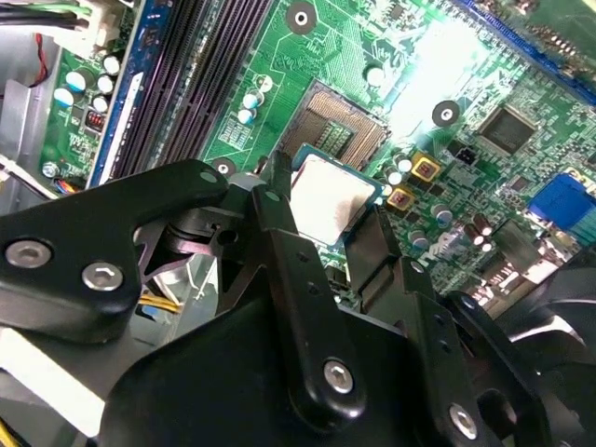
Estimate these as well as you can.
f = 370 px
**Question:** For my depth test, please say which of pixel (414, 238) and the socket at (339, 130) is the farther object.
**Answer:** Pixel (414, 238).

**Question:** Pixel (483, 175) vs pixel (413, 428): is the first one nearer the camera? Answer yes or no.
**Answer:** No.

**Question:** Camera-wise, pixel (101, 201) or pixel (24, 342), which is closer?
**Answer:** Pixel (24, 342).

**Question:** What's farther from the viewpoint: pixel (79, 172) or pixel (440, 265)?
**Answer:** Pixel (440, 265).

